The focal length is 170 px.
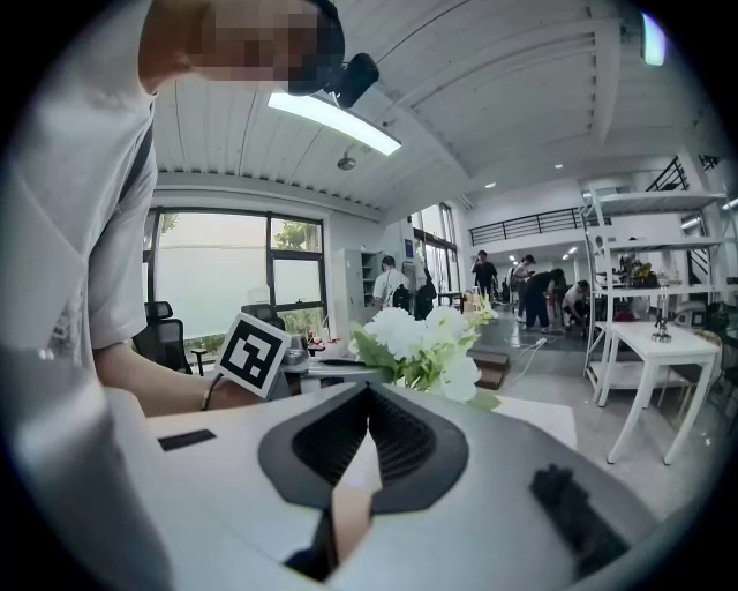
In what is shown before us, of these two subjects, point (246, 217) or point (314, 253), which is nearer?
point (246, 217)

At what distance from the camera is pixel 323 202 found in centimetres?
261.3

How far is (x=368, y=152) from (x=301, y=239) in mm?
1740

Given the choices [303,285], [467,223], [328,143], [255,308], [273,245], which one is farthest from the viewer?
[467,223]

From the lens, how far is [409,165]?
2.075 metres

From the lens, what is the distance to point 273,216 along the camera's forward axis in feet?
8.057

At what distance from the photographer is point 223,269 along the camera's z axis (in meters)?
2.046

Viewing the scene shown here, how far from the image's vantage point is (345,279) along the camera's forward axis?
2.550 m

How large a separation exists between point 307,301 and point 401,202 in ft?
8.284

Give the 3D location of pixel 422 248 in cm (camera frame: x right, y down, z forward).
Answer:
(139.5, -126.3, 447.8)

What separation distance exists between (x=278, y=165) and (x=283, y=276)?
63.91 inches

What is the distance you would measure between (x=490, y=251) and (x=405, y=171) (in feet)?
14.081

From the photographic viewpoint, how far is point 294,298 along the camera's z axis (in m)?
2.742

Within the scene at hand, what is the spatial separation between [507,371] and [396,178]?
3.156 metres

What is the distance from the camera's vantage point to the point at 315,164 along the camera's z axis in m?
1.911

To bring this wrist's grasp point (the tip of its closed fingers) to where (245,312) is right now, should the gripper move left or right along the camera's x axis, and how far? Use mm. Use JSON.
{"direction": "left", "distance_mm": 1064}

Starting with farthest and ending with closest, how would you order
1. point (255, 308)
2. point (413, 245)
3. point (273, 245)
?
point (413, 245)
point (273, 245)
point (255, 308)

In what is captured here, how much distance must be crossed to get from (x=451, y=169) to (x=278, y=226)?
9.305 ft

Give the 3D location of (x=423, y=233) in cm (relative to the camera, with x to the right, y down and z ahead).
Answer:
(145.0, -169.5, 448.9)

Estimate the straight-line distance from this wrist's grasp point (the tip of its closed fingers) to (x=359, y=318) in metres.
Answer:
2.623

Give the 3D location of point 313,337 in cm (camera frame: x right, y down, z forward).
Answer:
(-93.6, 68.1, 269.1)

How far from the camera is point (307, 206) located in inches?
100.33

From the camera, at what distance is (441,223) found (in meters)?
4.947

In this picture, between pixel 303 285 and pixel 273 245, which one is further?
pixel 303 285

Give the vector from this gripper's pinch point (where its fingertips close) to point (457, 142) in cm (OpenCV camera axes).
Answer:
(105.4, -191.0, 145.9)

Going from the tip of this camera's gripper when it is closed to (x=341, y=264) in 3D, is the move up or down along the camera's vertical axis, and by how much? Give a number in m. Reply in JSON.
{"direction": "up", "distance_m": 0.519}

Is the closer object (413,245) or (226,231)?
(226,231)
